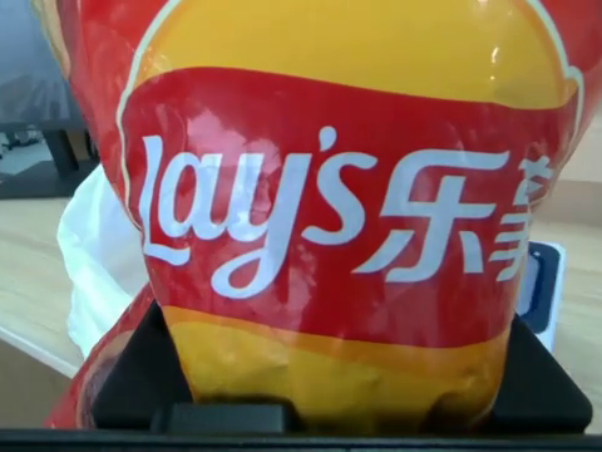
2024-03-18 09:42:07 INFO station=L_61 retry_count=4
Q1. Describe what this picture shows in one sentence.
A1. A shiny red and yellow Lay's bag with Chinese characters fills most of the close-up view, with a light wooden table, a white plastic bag, a dark screen on a stand and a white and dark object behind it.

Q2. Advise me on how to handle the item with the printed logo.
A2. Grip it gently to avoid crushing the contents.

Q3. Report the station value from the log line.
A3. L_61

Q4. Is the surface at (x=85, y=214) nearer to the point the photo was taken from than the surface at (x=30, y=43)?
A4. yes

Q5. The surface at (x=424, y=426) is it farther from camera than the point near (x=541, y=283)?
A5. no

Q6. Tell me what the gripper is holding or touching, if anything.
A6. It seems to be holding the Lay's bag.

